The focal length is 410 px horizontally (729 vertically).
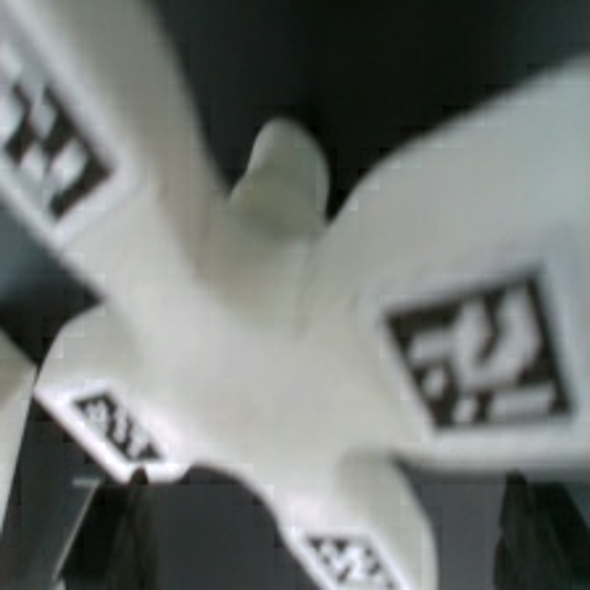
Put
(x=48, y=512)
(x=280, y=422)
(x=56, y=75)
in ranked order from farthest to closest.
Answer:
(x=48, y=512), (x=280, y=422), (x=56, y=75)

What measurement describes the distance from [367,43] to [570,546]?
67mm

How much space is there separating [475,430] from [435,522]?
7.4cm

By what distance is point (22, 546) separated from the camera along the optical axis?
0.508ft

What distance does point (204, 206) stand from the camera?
2.51 inches

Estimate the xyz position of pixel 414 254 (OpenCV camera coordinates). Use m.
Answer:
(0.014, -0.002, 0.049)

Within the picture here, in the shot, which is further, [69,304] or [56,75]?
[69,304]

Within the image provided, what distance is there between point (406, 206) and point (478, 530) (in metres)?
0.097

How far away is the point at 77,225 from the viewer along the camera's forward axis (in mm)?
63

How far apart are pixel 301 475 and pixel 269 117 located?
48 mm

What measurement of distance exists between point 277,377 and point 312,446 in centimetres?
1.3

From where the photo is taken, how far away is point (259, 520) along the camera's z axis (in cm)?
13.7

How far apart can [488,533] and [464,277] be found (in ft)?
0.316

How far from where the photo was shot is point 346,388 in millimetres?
65

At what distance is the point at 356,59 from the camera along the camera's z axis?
0.094 meters

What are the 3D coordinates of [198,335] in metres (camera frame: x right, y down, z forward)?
(-0.017, 0.004, 0.070)

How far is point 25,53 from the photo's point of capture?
49 millimetres

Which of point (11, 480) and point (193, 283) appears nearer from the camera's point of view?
point (193, 283)

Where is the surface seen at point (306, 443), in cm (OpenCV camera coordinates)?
(0.1, 1.6, 7.8)

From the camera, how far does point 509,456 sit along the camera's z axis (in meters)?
0.061

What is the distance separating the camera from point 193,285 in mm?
63

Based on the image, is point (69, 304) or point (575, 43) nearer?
point (575, 43)

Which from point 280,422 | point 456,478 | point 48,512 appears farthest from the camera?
point 48,512
